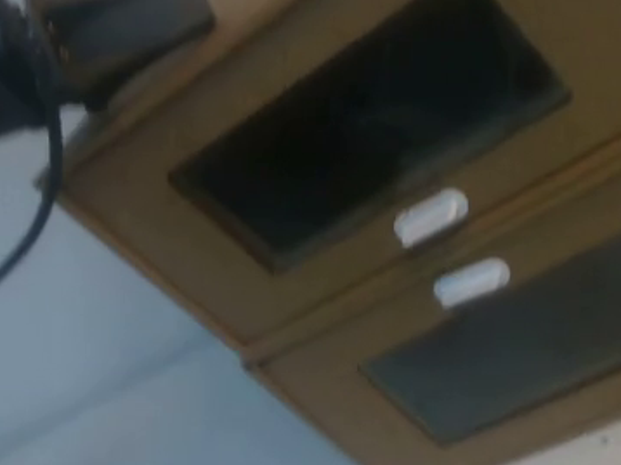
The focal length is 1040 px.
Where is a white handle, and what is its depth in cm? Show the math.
Location: (481, 280)
Edges: (435, 297), (508, 268)
Size in the image = sqrt((508 - 435)^2 + (297 - 268)^2) = 79 px
Real size ≈ 4.0 cm
Distance = focal length * real size / size in the image = 1040 * 4.0 / 79 = 52.7 cm
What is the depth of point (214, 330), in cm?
54.0
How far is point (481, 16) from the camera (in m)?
0.400
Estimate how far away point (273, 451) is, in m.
0.794
